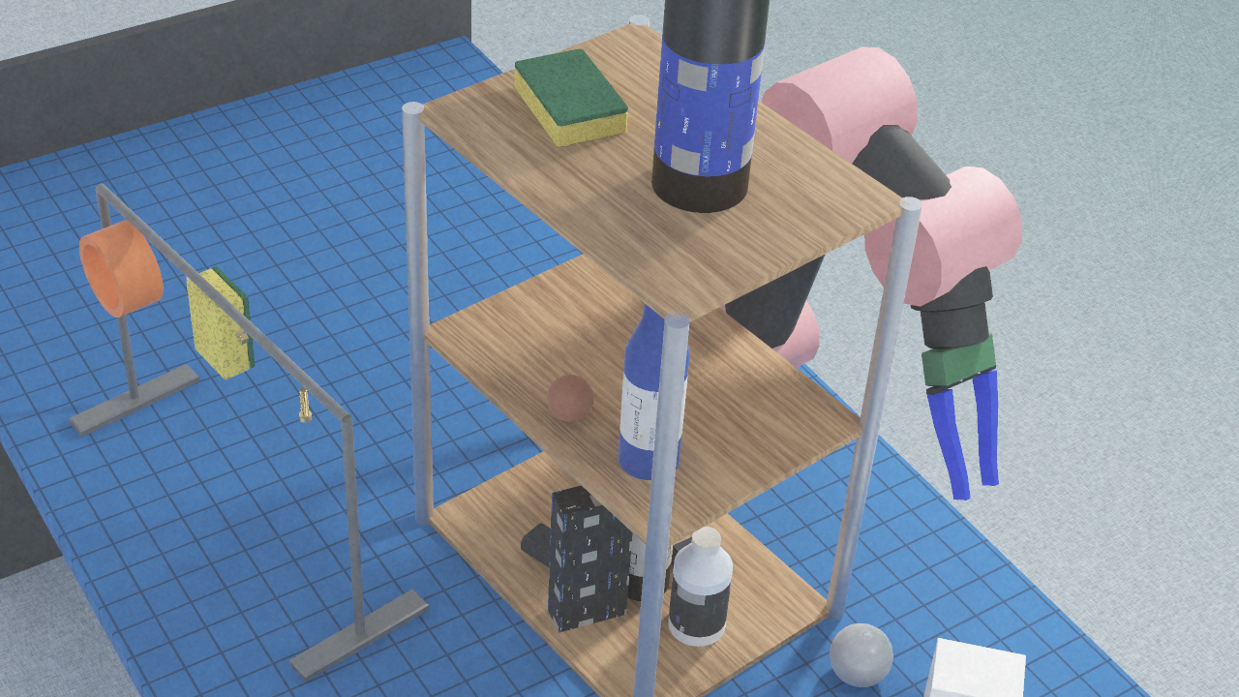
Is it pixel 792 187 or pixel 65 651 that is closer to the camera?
pixel 792 187

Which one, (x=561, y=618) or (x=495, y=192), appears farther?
(x=495, y=192)

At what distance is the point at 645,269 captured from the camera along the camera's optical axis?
63.04 inches

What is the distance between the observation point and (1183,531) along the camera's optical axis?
3268 millimetres

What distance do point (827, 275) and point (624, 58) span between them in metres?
1.961

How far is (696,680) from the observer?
1967 mm

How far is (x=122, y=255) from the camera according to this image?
78.20 inches

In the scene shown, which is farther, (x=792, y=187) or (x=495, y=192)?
(x=495, y=192)

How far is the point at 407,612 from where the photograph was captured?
2.014 m

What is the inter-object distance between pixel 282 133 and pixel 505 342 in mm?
896

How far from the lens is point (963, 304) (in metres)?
1.882

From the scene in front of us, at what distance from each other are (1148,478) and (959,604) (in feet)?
4.629

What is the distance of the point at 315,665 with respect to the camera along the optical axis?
6.409ft

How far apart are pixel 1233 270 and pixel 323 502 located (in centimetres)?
235.7

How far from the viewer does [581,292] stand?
2008mm

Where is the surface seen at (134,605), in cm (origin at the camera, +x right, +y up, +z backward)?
(-52.4, -27.7, -201.8)

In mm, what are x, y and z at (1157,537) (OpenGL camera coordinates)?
(936, -329, -3254)
